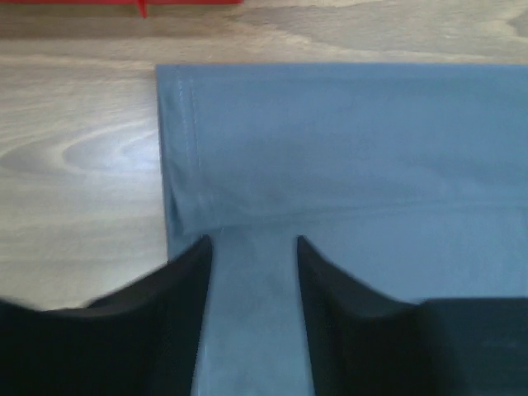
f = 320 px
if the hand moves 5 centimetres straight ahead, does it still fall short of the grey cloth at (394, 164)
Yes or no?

yes

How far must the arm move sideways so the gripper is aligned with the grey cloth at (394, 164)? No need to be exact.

right: 0.09 metres

